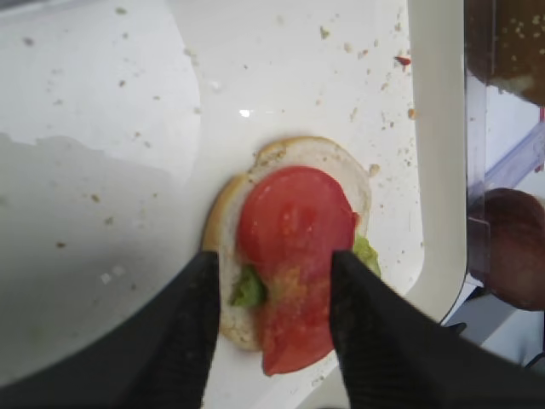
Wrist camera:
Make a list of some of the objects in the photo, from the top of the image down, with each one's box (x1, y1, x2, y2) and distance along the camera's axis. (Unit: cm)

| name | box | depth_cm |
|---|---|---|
| white tray | [0, 0, 466, 409] | 12.6 |
| bread slice | [465, 0, 545, 106] | 20.0 |
| bread slice | [203, 136, 371, 350] | 15.8 |
| red tomato slice | [237, 166, 358, 376] | 15.2 |
| green lettuce piece | [231, 265, 267, 308] | 15.4 |

